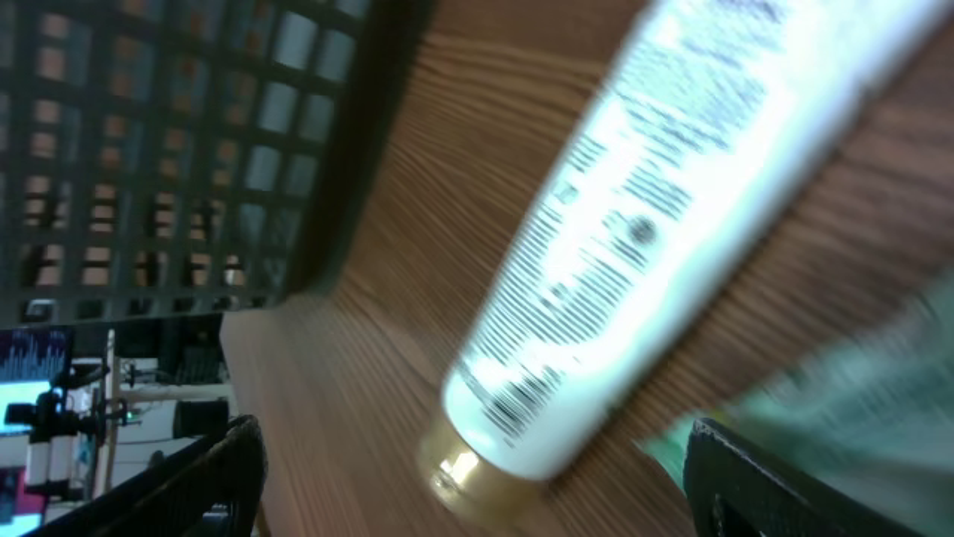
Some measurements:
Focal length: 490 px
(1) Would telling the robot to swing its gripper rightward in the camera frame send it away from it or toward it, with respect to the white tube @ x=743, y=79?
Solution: toward it
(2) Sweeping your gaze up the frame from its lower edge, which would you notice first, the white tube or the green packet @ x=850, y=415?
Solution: the green packet
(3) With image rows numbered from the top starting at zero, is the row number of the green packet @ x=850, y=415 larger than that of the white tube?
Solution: yes
